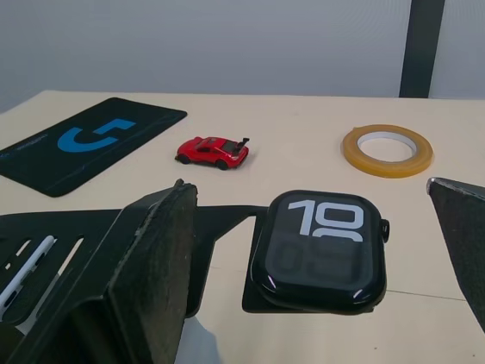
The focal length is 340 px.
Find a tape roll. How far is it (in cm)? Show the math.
Location: (412, 166)
Edge pixels: (343, 150), (432, 150)
Apparent span = 432 − 343 = 89 px
Physical span ≈ 11.3 cm
Depth = focal length × physical span ÷ apparent span = 340 × 11.3 ÷ 89 = 43.2 cm
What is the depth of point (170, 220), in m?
0.077
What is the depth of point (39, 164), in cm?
50.0
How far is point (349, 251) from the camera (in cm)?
9.8
